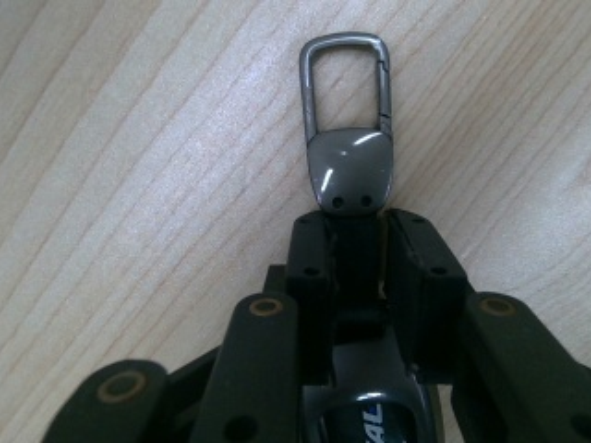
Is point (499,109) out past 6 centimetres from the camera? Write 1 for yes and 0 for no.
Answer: 1
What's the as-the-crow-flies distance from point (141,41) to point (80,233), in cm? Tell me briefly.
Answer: Best guess: 5.5 centimetres.
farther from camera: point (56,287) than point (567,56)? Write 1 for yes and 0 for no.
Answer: 1
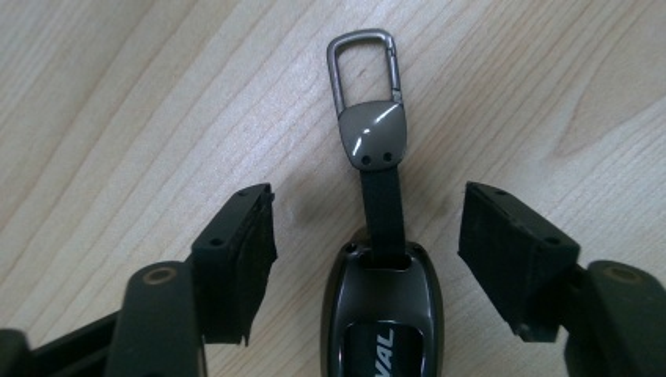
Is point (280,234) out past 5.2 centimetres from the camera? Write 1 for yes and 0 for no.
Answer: 1
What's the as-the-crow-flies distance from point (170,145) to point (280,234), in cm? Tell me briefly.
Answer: Best guess: 5.0 centimetres.
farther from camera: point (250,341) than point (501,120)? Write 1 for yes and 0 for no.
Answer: 1
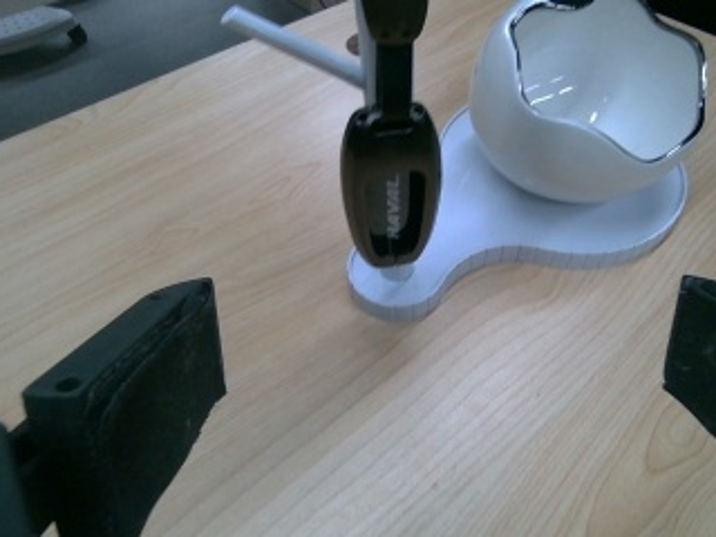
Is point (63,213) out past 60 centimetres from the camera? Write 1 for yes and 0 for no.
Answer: 0
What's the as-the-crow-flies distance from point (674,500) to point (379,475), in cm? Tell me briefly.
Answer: Best guess: 13.4 centimetres.
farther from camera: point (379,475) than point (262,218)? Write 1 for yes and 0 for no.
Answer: 0
